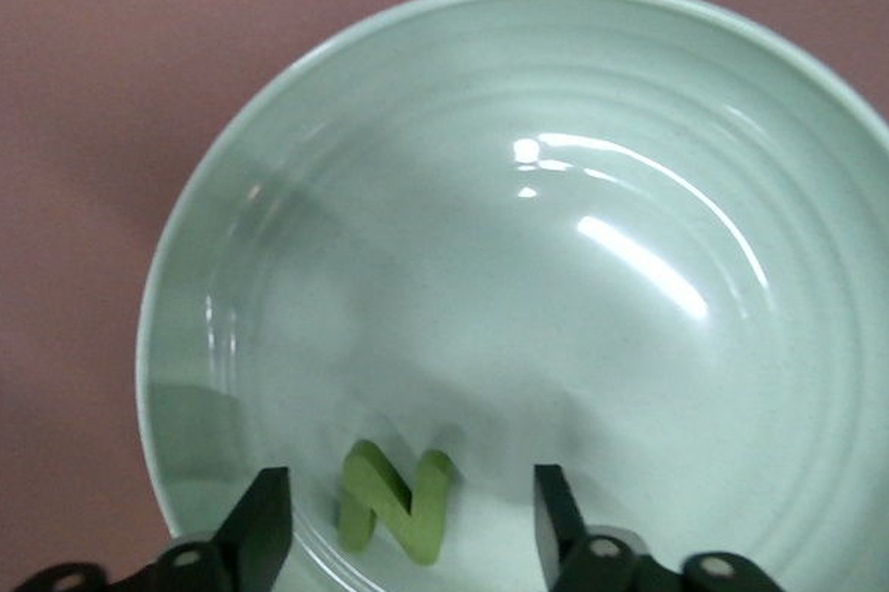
Prompt: What distance lies between the plate at (x=566, y=290) and the tips of the gripper?
Response: 7.1 cm.

